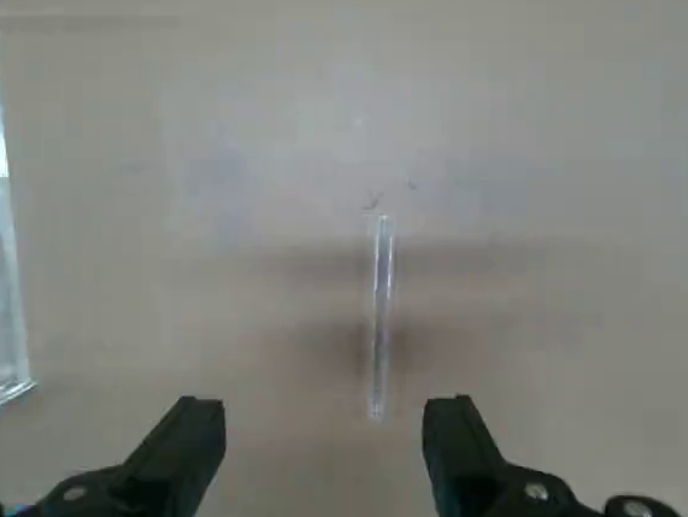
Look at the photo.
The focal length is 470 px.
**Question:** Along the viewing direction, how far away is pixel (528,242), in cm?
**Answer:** 38.6

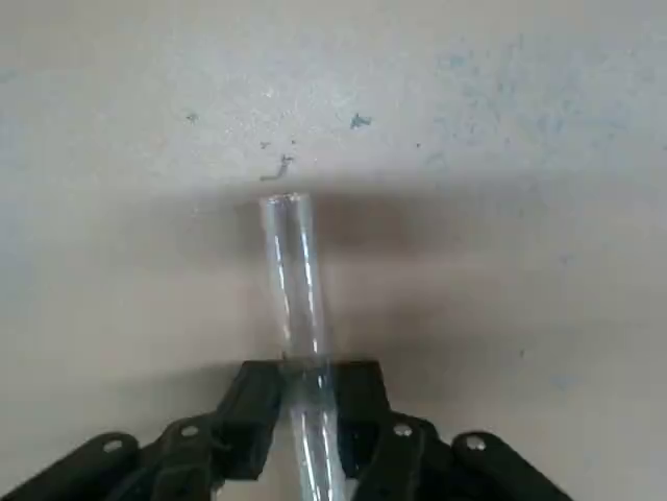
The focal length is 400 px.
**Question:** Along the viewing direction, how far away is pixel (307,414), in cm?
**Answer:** 15.3

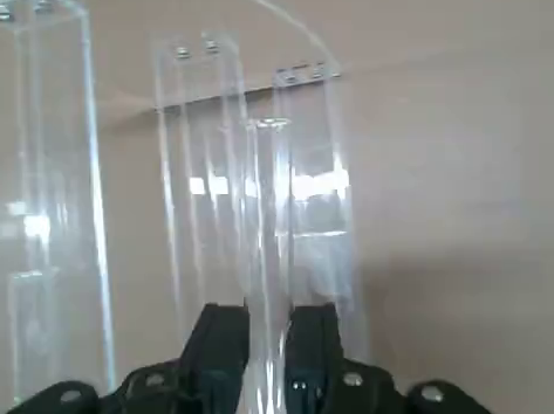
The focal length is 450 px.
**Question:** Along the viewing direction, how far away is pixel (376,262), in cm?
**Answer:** 33.8

